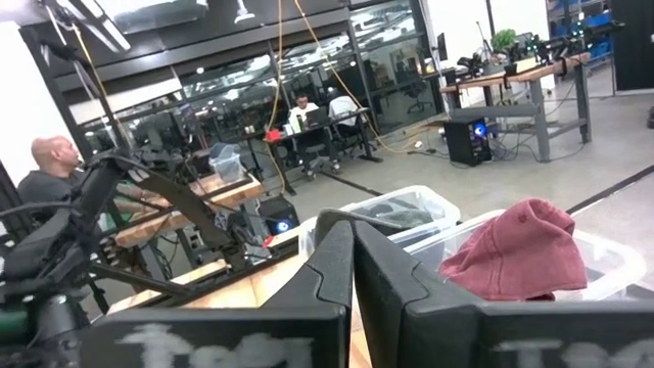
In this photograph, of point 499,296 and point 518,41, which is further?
point 518,41

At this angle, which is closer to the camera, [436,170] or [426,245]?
[426,245]

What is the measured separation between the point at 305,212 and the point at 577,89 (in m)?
2.892

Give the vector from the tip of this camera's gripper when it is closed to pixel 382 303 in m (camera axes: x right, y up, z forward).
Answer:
(0.002, -0.008, -0.036)

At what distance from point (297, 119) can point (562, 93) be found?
113.37 inches

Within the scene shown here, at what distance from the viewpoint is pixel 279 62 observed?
4575 mm

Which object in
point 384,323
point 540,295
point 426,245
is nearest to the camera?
point 384,323

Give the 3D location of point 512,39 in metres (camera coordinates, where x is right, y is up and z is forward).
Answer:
(1.776, 1.363, 3.144)

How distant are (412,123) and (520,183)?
257.7 centimetres

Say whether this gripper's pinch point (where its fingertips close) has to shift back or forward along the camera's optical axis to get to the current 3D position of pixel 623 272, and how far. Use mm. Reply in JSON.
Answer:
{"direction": "forward", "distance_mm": 191}

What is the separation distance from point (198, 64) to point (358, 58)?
2.193 m

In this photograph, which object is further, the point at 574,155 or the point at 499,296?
the point at 574,155

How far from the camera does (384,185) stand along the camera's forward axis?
3.497 metres

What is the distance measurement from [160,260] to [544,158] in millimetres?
3220

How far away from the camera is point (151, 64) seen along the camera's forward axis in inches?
166.09

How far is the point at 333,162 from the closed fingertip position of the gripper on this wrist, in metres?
4.354

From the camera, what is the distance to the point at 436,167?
361.3 centimetres

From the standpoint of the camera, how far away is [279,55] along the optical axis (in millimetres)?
4553

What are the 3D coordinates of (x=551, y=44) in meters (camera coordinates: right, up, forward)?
(2.085, 1.278, 3.053)

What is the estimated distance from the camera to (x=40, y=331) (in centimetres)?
34.8

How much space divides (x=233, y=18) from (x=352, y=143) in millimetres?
2263

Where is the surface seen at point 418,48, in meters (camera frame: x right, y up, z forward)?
(1.391, 2.013, 4.986)

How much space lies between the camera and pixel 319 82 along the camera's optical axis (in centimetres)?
475.7

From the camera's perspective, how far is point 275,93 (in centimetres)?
465.0

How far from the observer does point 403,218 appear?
2.041 feet

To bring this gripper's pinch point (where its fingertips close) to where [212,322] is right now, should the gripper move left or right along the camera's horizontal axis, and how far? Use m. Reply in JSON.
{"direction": "left", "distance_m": 0.022}

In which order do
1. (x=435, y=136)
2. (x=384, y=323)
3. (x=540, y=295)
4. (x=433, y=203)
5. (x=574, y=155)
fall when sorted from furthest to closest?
(x=435, y=136) > (x=574, y=155) > (x=433, y=203) > (x=540, y=295) > (x=384, y=323)
